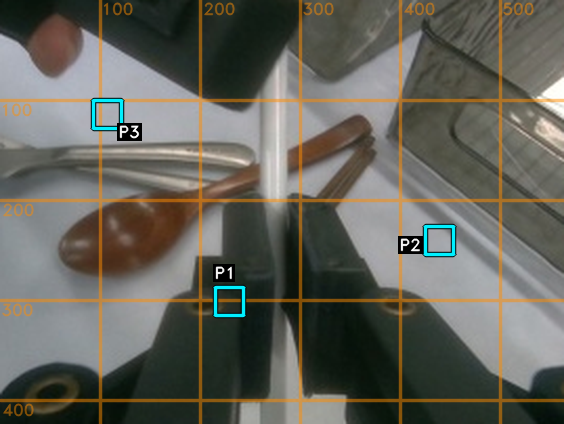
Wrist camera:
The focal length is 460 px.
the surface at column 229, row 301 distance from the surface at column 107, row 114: 24 cm
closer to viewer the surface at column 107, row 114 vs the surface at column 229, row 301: the surface at column 229, row 301
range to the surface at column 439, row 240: 24 cm
